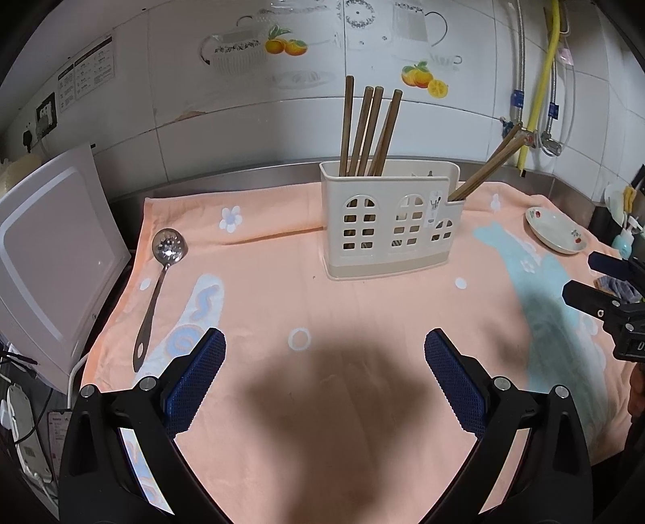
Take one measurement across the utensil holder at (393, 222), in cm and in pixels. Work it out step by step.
True span ≈ 15.4 cm
Opposite edges: (391, 159), (396, 273)
Span in pixels = √((396 − 391)² + (273 − 159)²) = 114 px
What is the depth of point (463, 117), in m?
0.376
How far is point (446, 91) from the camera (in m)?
0.343
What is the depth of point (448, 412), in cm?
18.1
